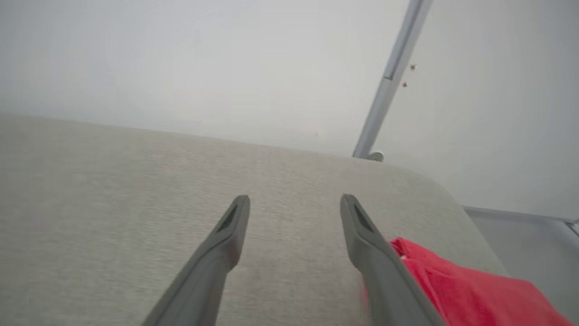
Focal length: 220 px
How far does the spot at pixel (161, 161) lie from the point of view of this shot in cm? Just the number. 29.7
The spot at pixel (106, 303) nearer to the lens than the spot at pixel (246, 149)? yes
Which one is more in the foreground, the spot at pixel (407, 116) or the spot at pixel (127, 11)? spot at pixel (127, 11)
